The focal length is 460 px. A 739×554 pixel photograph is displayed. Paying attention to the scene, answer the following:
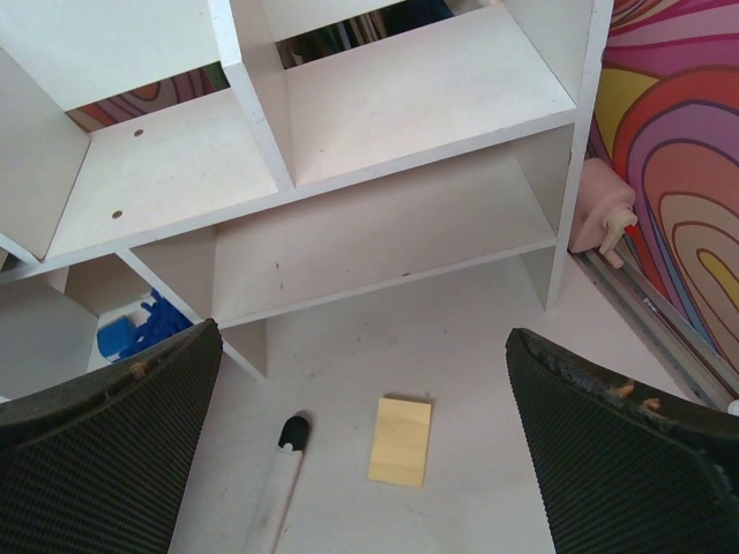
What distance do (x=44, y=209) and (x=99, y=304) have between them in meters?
0.33

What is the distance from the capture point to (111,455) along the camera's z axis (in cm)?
8.7

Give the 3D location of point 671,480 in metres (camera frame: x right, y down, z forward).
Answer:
(0.047, 0.031, 0.070)

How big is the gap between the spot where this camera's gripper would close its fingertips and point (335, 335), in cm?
37.4

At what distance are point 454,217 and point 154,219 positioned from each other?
0.809 feet

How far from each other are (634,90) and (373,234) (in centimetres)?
26.6

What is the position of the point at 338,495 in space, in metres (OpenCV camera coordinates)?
(-0.027, 0.198, 0.421)

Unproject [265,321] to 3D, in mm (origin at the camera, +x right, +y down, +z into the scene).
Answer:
(-124, 47, 549)

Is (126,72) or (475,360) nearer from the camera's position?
(126,72)

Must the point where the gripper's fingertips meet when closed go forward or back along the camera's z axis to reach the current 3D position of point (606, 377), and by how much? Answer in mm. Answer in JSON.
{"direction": "back", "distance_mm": 51}

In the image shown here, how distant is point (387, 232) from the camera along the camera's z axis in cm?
42.0

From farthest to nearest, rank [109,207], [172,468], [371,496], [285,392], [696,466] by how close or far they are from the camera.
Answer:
[285,392] → [371,496] → [109,207] → [172,468] → [696,466]

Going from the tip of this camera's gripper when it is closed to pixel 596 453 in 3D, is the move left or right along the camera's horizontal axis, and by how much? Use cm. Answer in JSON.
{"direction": "right", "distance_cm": 4.8}

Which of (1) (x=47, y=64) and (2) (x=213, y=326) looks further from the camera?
(1) (x=47, y=64)

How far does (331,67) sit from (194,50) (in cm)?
10.5

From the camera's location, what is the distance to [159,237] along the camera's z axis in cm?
31.5

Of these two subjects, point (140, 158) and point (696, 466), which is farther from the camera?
point (140, 158)

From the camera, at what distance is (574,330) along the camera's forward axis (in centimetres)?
45.5

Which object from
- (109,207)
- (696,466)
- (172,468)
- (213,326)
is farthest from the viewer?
(109,207)

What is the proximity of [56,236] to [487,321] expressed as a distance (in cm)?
39.3

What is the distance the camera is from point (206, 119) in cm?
36.7

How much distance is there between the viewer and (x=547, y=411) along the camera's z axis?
4.61 inches

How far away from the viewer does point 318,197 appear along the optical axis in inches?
18.34

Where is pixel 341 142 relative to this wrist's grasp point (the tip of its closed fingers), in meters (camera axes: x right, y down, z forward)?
(-0.017, -0.112, 0.159)

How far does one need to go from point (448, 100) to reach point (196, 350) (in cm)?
24.9

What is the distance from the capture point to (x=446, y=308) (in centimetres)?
50.3

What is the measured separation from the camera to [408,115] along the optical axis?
30.8 centimetres
